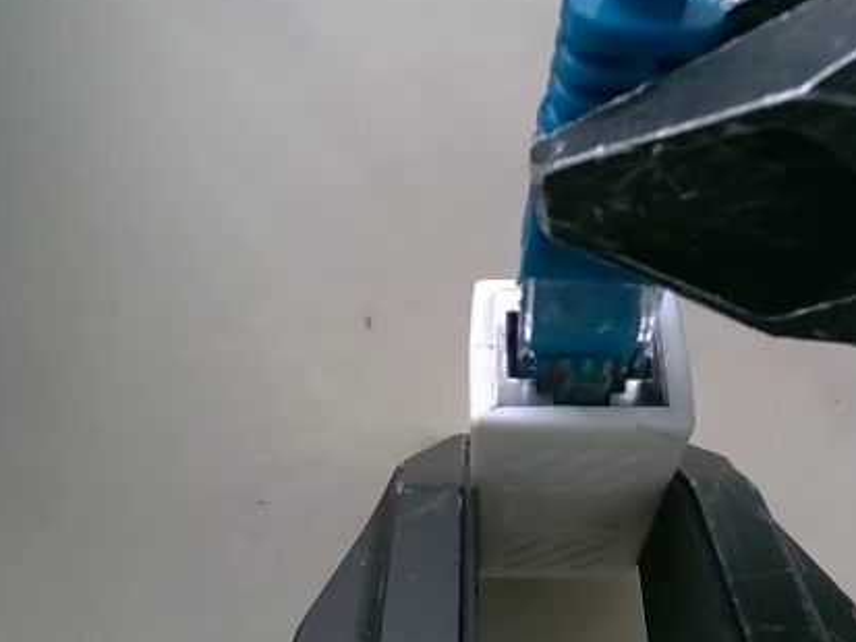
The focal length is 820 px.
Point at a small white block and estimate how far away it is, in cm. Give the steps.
Pixel: (573, 479)
Opposite edges: (471, 428), (691, 428)
Span in the image = 691 - 471 = 220 px
Actual span ≈ 2.0 cm
Depth = focal length * actual span / span in the image = 820 * 2.0 / 220 = 7.5 cm
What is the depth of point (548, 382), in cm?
7.7
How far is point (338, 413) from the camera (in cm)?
11.0
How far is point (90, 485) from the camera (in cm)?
10.1
